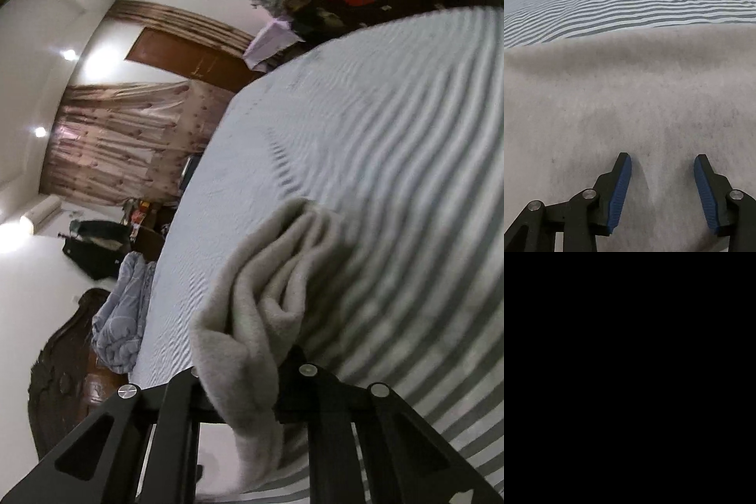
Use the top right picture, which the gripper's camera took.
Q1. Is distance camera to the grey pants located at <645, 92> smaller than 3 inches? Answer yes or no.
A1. No.

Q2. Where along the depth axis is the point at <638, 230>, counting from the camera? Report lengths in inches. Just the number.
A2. 4.4

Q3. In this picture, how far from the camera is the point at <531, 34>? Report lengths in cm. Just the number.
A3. 25.1

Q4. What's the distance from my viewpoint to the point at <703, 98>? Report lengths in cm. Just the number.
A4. 15.6

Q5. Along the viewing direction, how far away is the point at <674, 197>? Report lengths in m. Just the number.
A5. 0.120

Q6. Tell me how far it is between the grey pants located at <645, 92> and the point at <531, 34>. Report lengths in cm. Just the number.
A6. 22.8

